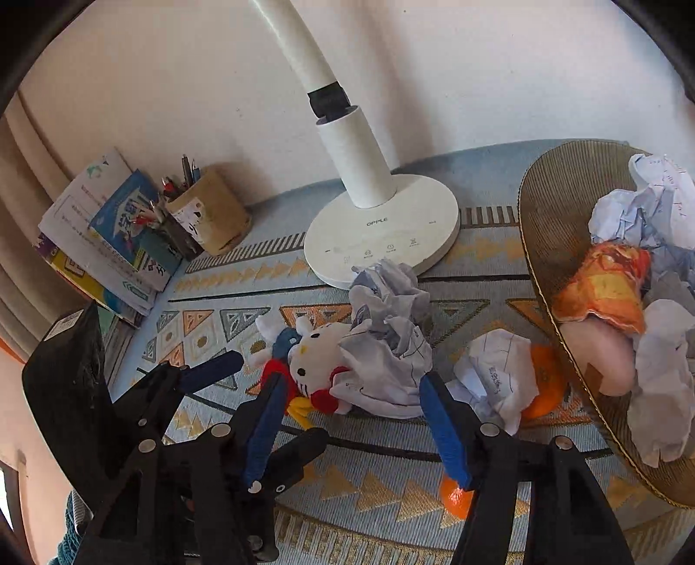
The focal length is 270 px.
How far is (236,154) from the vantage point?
32.1 cm

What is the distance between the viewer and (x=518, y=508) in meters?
0.10

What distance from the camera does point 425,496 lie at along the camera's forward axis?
0.408ft

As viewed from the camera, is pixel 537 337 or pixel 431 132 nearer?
pixel 537 337

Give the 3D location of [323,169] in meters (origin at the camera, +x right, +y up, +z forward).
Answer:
(-0.036, 0.185, 0.326)

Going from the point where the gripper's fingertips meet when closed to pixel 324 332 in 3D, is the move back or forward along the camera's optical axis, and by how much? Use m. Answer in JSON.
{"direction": "forward", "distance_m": 0.042}

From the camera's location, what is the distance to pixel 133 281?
38.6cm

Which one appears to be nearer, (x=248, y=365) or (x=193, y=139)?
(x=248, y=365)

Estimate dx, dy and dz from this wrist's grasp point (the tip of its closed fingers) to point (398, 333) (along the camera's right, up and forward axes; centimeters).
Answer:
(2.3, 2.3, 0.8)

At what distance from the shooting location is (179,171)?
0.35 metres

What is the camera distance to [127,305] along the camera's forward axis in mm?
379

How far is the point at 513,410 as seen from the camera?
0.09m

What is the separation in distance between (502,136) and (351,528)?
0.39 meters

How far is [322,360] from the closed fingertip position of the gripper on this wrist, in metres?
0.04

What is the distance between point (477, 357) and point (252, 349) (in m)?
0.20

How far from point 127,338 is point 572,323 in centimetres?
63.0

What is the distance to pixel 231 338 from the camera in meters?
0.27

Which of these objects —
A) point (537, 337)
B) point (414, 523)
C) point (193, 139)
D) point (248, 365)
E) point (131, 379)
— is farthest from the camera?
point (131, 379)

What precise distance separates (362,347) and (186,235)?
0.44 metres

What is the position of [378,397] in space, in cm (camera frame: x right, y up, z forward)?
(1.3, -4.4, 12.7)

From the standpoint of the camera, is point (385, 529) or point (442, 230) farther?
point (442, 230)

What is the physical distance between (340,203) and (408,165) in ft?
0.33

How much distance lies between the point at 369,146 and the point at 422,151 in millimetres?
95

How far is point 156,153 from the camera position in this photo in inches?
12.53

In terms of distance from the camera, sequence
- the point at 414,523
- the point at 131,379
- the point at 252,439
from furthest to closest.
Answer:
the point at 131,379
the point at 414,523
the point at 252,439

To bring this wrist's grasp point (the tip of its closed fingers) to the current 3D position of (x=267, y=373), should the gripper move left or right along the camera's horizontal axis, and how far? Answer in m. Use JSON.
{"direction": "left", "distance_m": 0.061}

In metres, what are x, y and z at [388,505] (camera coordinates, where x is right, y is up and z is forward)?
(0.023, -0.120, 0.129)
